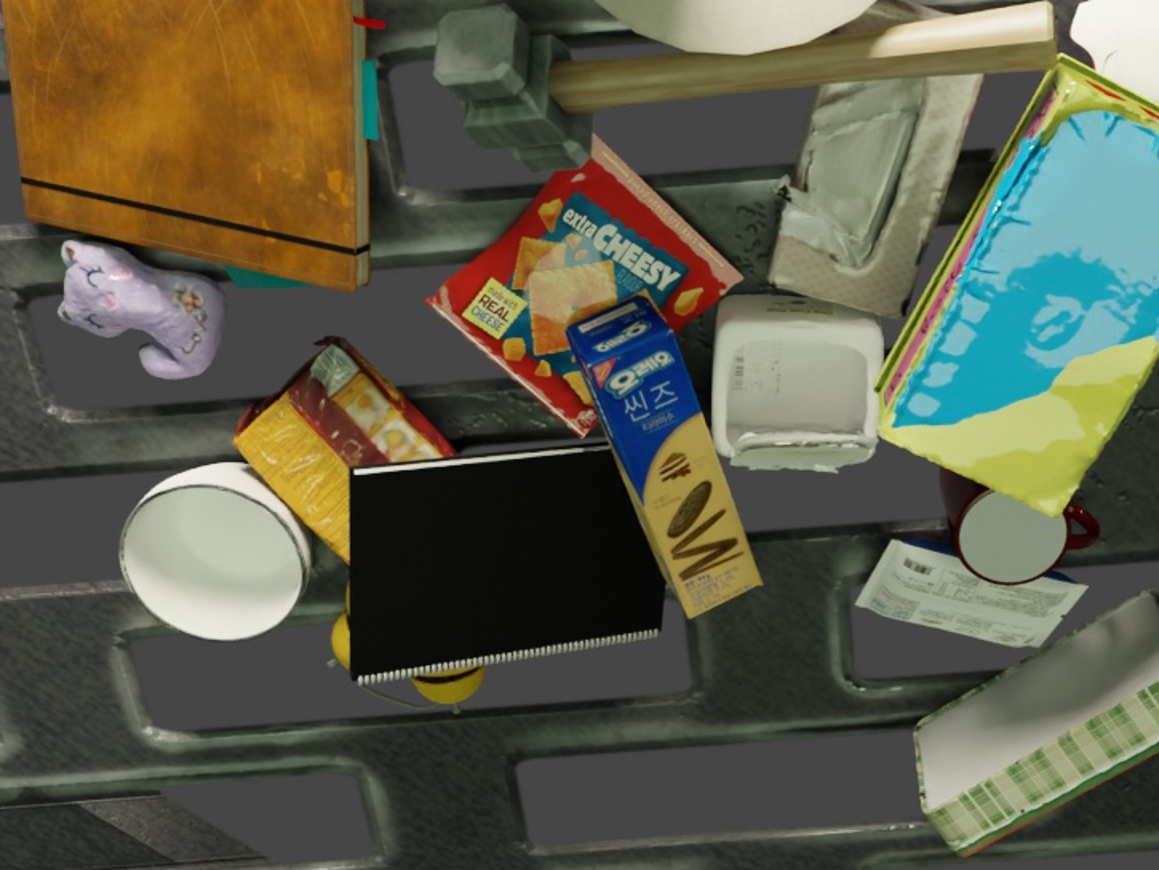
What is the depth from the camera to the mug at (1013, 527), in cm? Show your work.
Edges: (940, 491), (1099, 534)
Actual span parallel to the image plane ≈ 10.6 cm
Span in the image = √((1099 − 940)² + (534 − 491)²) = 165 px
Focal length ≈ 1470 px
Distance = focal length × actual span / span in the image = 1470 × 10.6 / 165 = 94.4 cm
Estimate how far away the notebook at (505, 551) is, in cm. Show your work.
Edges: (346, 606), (656, 558)
Actual span parallel to the image plane ≈ 20.1 cm
Span in the image = √((656 − 346)² + (606 − 558)²) = 314 px
Distance = focal length × actual span / span in the image = 1470 × 20.1 / 314 = 94.1 cm
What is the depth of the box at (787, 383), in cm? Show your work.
Edges: (795, 296), (795, 470)
Actual span parallel to the image plane ≈ 10.5 cm
Span in the image = 470 − 296 = 174 px
Distance = focal length × actual span / span in the image = 1470 × 10.5 / 174 = 88.7 cm
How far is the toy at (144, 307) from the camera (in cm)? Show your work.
Edges: (62, 286), (220, 340)
Actual span parallel to the image plane ≈ 10.2 cm
Span in the image = √((220 − 62)² + (340 − 286)²) = 167 px
Distance = focal length × actual span / span in the image = 1470 × 10.2 / 167 = 89.8 cm
